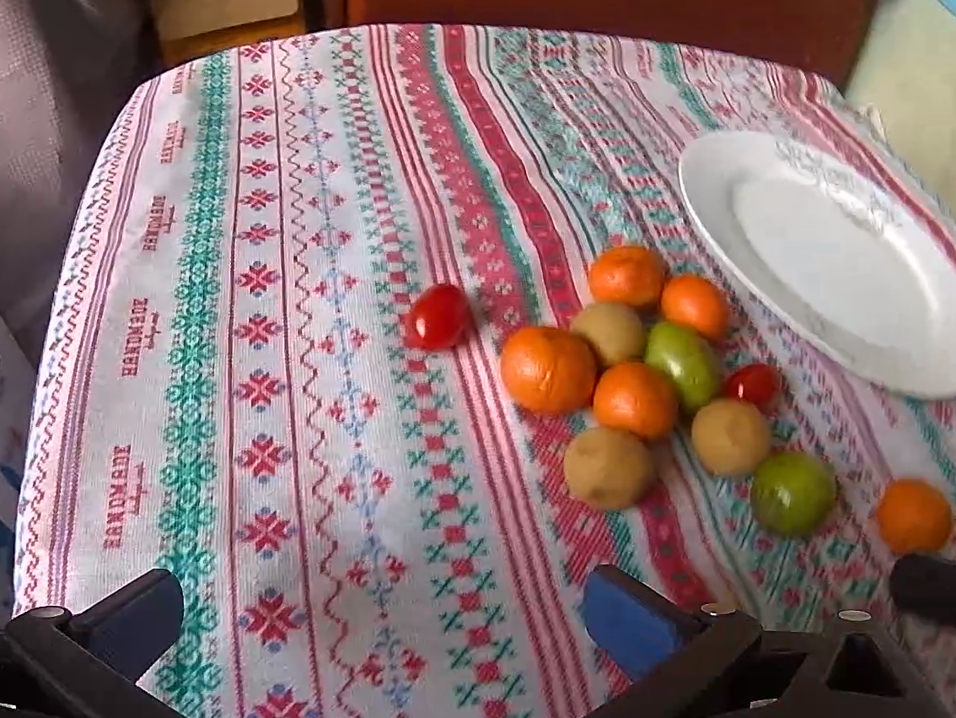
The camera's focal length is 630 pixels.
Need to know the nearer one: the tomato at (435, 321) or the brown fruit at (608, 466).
The brown fruit is nearer.
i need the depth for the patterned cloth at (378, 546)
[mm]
189mm from the camera.
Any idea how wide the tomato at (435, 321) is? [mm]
29mm, roughly.
